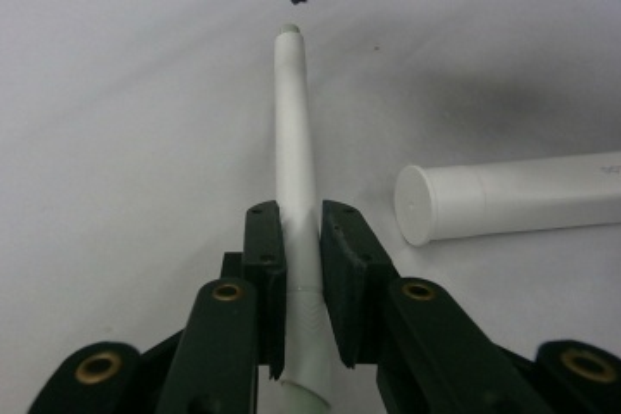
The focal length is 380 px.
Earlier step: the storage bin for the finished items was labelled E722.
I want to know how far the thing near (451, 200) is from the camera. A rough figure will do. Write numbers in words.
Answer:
Twelve centimetres
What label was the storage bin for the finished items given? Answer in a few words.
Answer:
Label E722
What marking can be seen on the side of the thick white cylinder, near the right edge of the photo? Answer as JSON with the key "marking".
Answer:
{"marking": "small dark printed characters"}
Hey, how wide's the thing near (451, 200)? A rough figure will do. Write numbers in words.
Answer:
Three centimetres
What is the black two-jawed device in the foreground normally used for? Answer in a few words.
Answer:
Gripping and holding objects
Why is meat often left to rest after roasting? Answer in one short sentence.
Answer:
Resting helps the meat keep more of its juices when it is cut.
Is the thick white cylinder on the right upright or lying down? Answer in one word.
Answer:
Lying
